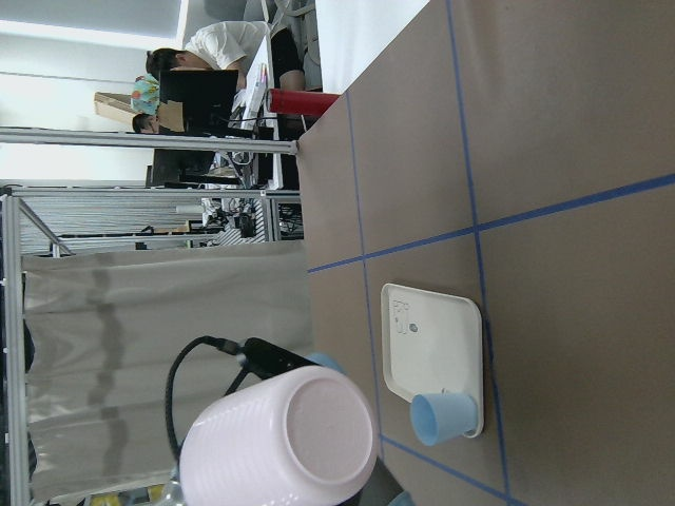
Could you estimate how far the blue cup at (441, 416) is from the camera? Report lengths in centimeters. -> 72.2 cm from the camera.
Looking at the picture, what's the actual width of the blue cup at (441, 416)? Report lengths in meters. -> The blue cup at (441, 416): about 0.069 m.
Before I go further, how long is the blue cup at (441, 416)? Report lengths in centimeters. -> Around 10.0 cm, longest side.
